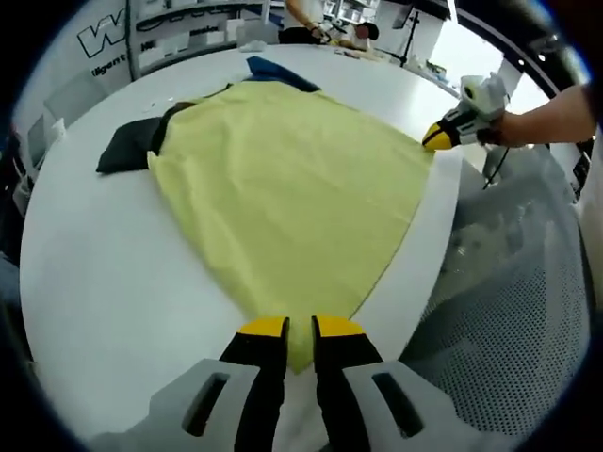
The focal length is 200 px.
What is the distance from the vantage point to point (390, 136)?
289 millimetres

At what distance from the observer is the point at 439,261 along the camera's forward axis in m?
0.18

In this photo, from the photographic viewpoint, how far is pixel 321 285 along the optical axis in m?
0.15

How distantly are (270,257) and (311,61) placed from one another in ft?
2.56

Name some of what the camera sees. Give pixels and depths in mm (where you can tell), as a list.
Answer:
- blue cloth [277, 69]: 325 mm
- grey mesh chair [509, 310]
- yellow garment [292, 179]: 198 mm
- black garment [127, 146]
- white round table [104, 282]

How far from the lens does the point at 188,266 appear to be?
13.8 centimetres

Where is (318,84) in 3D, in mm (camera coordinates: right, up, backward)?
(33, 341, -395)

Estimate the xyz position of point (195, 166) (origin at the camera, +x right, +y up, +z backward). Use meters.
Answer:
(-0.118, 0.064, -0.186)

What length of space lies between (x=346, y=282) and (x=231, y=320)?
0.299 feet

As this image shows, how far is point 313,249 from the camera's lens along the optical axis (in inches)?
6.36

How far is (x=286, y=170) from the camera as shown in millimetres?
204

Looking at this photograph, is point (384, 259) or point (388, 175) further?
point (388, 175)

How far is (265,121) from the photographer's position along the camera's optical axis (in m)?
0.25

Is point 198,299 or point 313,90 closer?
point 198,299

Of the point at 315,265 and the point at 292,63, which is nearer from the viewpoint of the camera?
the point at 315,265

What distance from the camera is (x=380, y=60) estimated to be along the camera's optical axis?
1082mm

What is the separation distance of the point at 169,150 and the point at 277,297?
0.757 ft

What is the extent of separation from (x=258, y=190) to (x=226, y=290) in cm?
9.6
